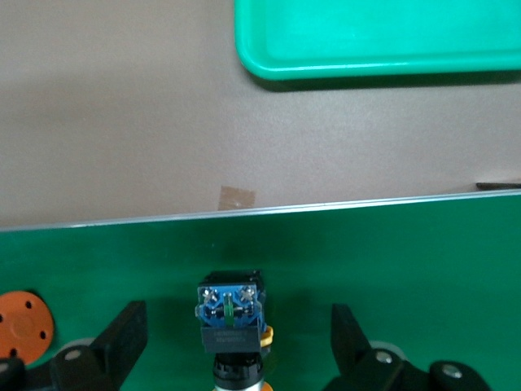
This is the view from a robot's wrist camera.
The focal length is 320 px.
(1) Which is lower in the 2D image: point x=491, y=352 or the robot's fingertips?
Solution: Point x=491, y=352.
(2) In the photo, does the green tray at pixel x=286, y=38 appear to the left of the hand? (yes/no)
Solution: No.
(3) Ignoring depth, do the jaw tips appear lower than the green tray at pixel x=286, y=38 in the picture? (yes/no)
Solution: Yes.
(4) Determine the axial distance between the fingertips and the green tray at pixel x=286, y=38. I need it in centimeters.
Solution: 10cm.
